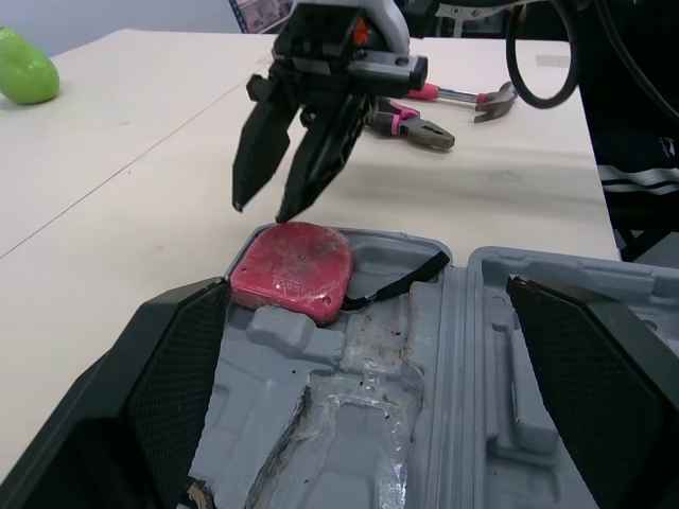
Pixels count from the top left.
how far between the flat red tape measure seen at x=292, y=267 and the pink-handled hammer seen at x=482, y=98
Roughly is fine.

30 centimetres

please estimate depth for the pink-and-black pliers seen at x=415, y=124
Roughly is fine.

38 centimetres

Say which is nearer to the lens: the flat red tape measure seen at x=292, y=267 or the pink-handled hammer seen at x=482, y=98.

The flat red tape measure

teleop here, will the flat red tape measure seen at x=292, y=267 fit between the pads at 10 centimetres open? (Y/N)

Y

